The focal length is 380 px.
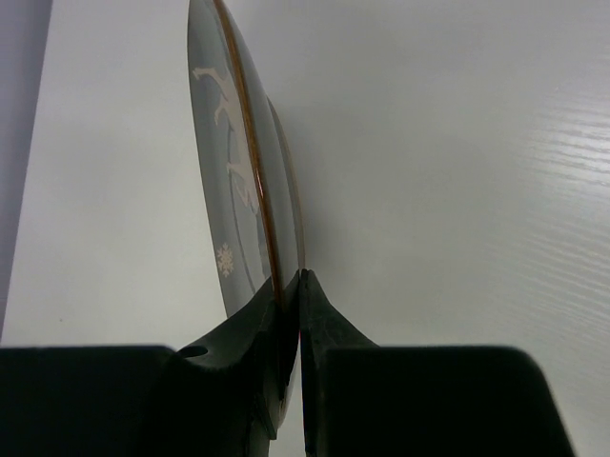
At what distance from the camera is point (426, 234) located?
21.2cm

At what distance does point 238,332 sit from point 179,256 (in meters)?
0.233

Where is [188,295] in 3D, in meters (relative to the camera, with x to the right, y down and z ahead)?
(-0.094, 0.051, 0.299)

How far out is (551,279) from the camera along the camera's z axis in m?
0.186

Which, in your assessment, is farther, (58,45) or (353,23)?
(58,45)

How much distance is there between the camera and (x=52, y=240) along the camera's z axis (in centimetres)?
38.7

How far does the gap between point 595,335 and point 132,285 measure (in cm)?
32.9

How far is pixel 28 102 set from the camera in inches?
16.47

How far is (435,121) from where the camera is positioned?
0.209 metres

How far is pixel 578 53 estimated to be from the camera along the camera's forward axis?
178mm

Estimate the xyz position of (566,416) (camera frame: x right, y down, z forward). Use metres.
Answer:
(0.128, 0.092, 0.184)

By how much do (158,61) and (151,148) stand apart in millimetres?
72

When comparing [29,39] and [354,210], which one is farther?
[29,39]

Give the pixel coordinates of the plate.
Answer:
(232,162)

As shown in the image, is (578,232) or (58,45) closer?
(578,232)

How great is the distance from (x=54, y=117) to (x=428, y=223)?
0.387 metres

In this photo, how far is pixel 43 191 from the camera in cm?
39.5

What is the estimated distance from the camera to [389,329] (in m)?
0.224
